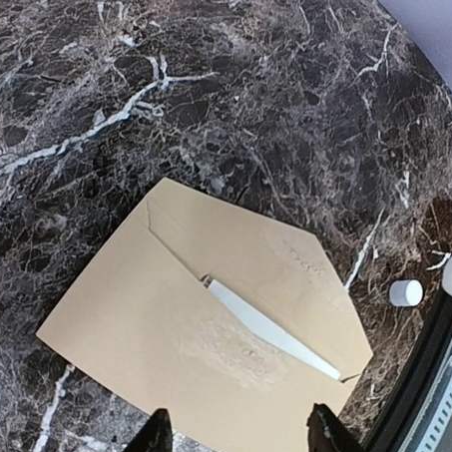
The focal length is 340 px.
1. Would swinging the camera right bring the envelope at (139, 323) closer to the middle of the image?
no
2. Would the white cap at (405, 293) mostly fit inside a crop of the image's left half?
no
3. To bring the envelope horizontally closer to the white cap at (405, 293), is moving it rightward in the image the wrong way?
no
